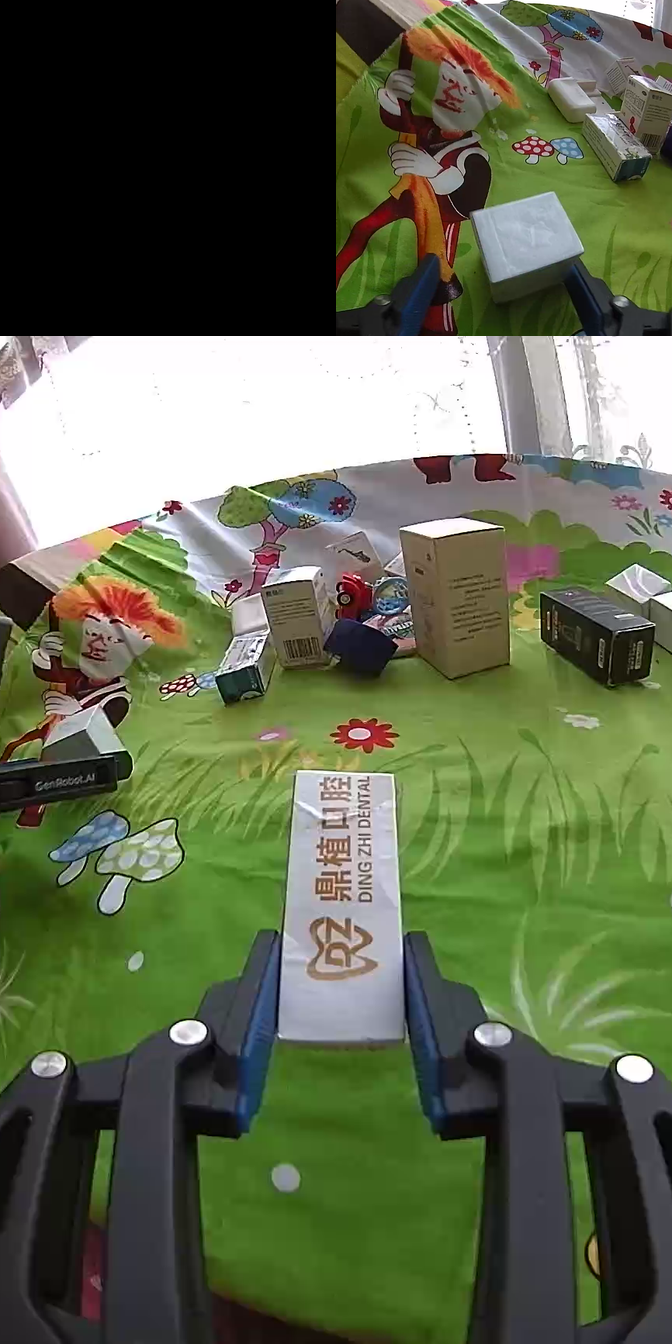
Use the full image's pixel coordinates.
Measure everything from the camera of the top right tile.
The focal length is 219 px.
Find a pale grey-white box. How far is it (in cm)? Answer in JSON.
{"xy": [527, 245], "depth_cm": 8.4}
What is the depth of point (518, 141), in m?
0.200
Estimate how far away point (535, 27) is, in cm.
26.7
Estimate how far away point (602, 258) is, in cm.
12.2
